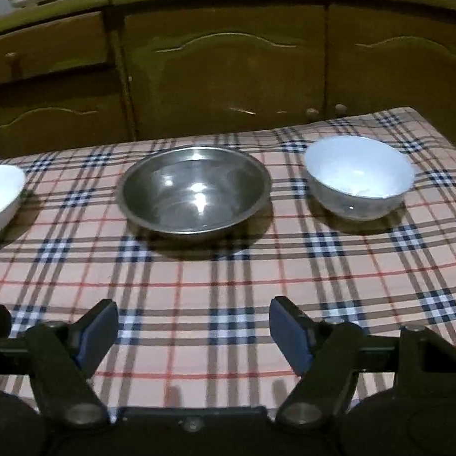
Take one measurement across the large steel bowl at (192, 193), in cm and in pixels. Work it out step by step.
True span ~ 16.5 cm
Edges: (117, 193), (269, 193)
Apparent span = 269 - 117 = 152 px
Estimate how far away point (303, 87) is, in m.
0.65
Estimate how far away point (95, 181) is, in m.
0.52
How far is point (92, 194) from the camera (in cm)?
49.5
